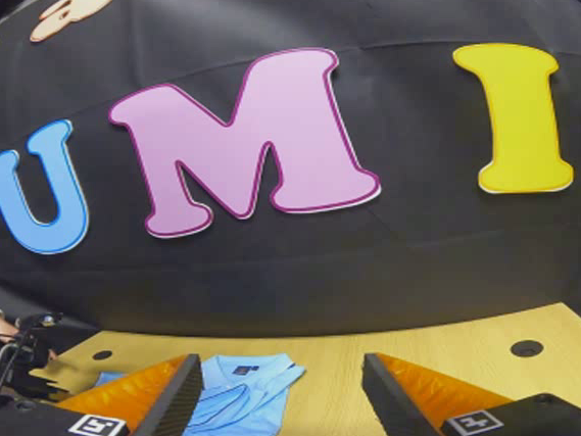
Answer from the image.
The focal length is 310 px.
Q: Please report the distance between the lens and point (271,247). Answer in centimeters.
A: The depth is 47 cm.
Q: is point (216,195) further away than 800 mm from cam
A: no
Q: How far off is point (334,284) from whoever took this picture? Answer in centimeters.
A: Close to 49 cm.
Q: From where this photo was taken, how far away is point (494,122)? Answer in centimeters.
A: Somewhere near 33 cm.
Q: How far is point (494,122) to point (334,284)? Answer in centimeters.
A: Somewhere around 39 cm.
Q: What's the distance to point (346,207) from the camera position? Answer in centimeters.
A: Close to 43 cm.
